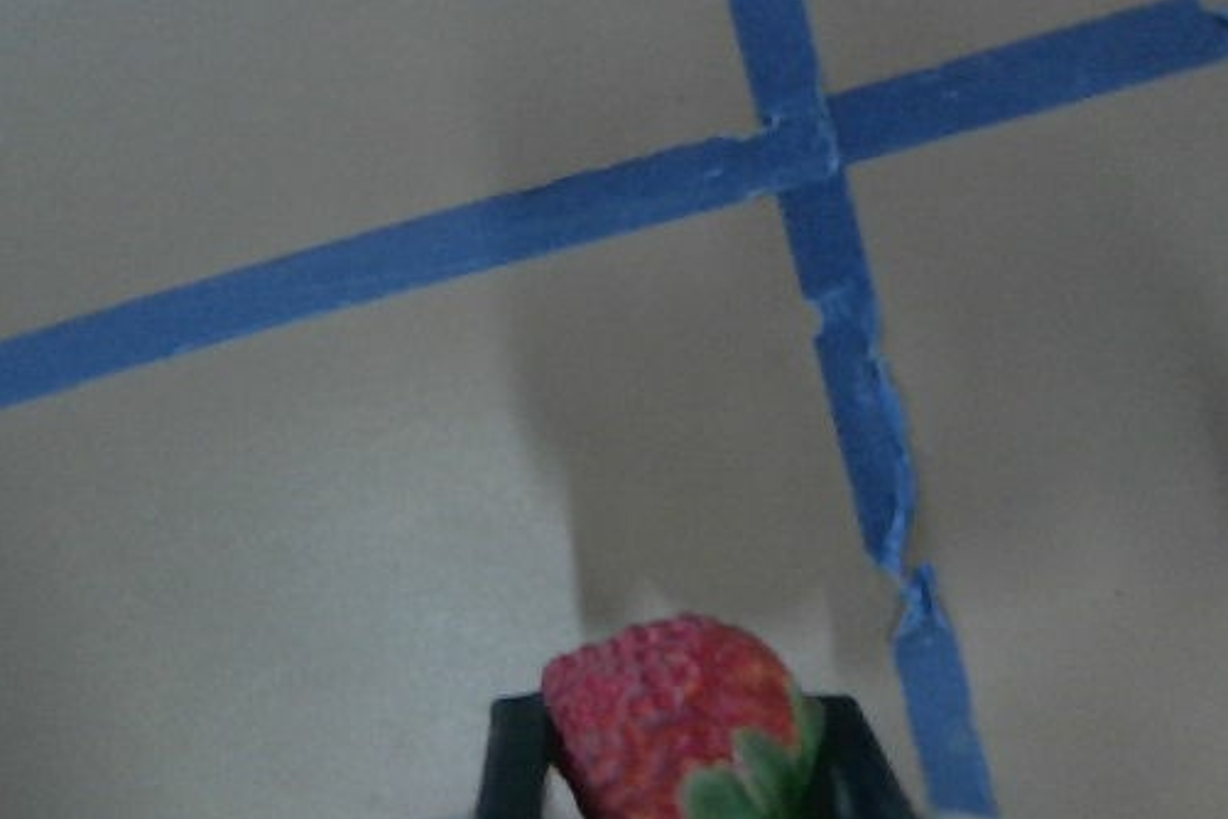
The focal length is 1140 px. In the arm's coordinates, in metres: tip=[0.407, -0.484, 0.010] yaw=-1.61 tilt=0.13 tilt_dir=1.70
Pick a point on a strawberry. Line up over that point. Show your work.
Strawberry: at (687, 727)
Spot straight below the gripper: (675, 767)
Error right in the picture ≈ 0.003 m
Error up in the picture ≈ 0.017 m
Picture right, in the arm's axes = (cos(yaw), sin(yaw)) = (cos(-1.61), sin(-1.61)) = (-0.039, -0.999)
Picture up, in the arm's axes = (-sin(yaw), cos(yaw)) = (0.999, -0.039)
Move = error right × picture right + error up × picture up = 0.003 × (-0.039, -0.999) + 0.017 × (0.999, -0.039) = (0.017, -0.004) m
New position = tip + move = (0.407, -0.484) + (0.017, -0.004) = (0.424, -0.488) m
Distance to move = √(0.017² + (-0.004)²) = 0.017 m
Lined up to begin with (within 0.02 m)? 0.017 < 0.02, so yes
